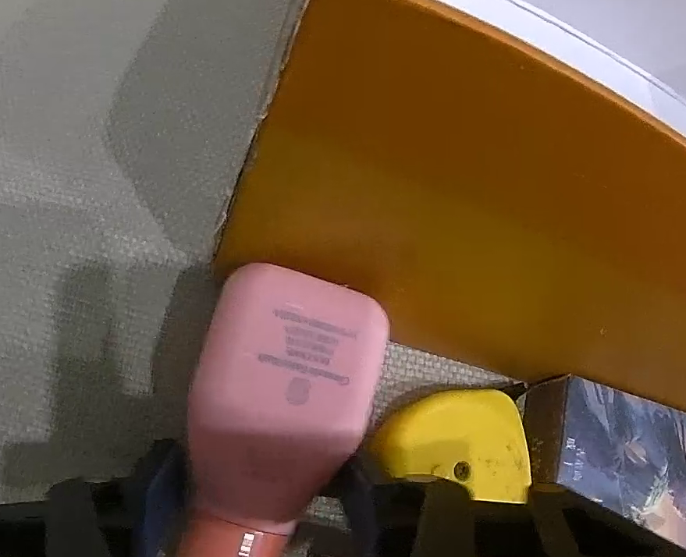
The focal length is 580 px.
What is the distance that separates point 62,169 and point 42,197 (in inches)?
0.49

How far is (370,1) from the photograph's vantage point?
8.3 cm

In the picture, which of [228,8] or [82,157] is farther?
[228,8]

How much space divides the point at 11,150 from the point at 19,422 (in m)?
0.094

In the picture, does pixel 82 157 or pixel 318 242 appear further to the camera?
pixel 82 157

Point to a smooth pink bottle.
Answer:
(285, 389)

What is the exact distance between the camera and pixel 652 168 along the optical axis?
101 millimetres

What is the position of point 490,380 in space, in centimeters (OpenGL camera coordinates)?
(5.0, -3.4, -18.8)

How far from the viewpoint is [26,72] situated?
0.184 metres

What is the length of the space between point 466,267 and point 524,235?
0.020m

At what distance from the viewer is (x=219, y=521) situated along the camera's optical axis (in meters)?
0.116

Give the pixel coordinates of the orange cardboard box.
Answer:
[534,232]

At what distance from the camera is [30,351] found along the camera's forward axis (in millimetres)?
146

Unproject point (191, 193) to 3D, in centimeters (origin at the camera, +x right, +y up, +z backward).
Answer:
(-4.9, 2.8, -18.3)

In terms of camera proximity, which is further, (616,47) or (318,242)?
(616,47)

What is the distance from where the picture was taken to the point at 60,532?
7.3 centimetres

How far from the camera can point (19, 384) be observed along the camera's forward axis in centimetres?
14.2

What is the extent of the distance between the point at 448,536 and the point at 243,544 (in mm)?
54

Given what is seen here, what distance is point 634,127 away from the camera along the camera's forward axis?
9.4cm
